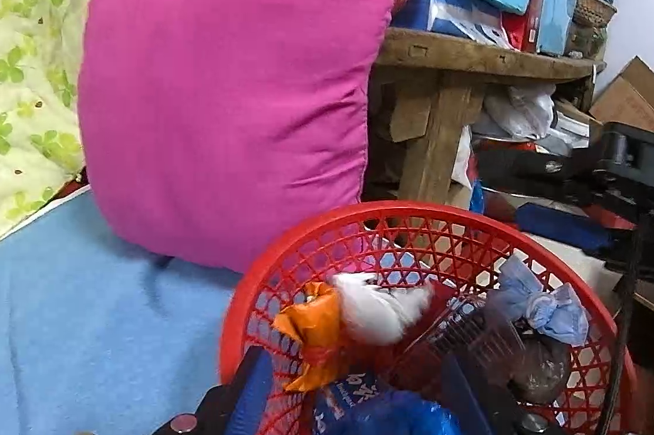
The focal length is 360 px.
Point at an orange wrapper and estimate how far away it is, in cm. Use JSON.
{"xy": [313, 333], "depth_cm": 21.4}
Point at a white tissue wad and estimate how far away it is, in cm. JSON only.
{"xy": [380, 310], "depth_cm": 22.7}
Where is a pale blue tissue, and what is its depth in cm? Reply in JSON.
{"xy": [545, 304], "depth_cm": 21.7}
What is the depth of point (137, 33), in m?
0.23
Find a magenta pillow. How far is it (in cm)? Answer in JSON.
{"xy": [239, 75], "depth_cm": 22.6}
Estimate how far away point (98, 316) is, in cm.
30.9
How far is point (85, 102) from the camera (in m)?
0.28
